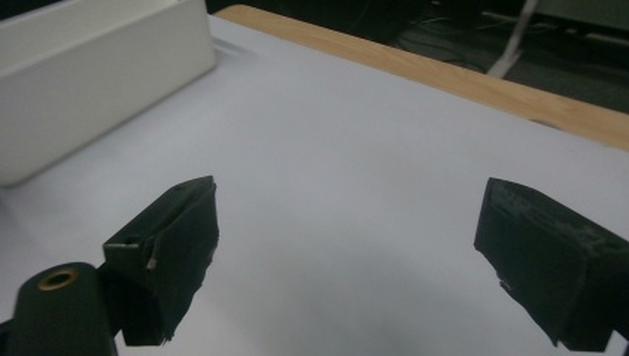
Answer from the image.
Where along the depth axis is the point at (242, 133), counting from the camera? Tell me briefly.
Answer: Around 0.335 m.
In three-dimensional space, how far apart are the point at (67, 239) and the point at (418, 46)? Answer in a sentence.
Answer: That's roughly 1.812 m.
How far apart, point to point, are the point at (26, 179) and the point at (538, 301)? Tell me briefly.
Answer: Around 0.392 m, point to point.
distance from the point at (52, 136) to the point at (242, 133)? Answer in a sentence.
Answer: My estimate is 0.171 m.
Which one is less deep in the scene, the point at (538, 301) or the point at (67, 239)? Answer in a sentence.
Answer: The point at (538, 301) is nearer.
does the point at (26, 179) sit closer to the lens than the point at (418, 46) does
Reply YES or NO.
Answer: YES
